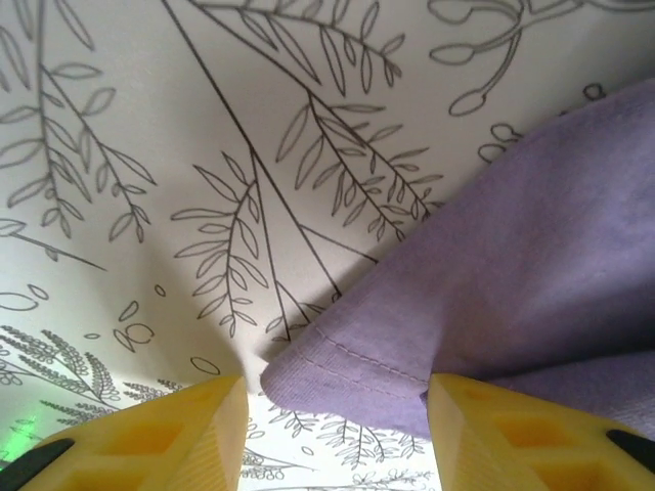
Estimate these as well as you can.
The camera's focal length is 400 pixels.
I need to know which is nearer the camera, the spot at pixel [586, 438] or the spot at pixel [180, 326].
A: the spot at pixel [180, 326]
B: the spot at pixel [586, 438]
B

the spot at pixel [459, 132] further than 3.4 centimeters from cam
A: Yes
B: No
A

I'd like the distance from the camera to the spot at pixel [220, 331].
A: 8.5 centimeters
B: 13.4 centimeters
A

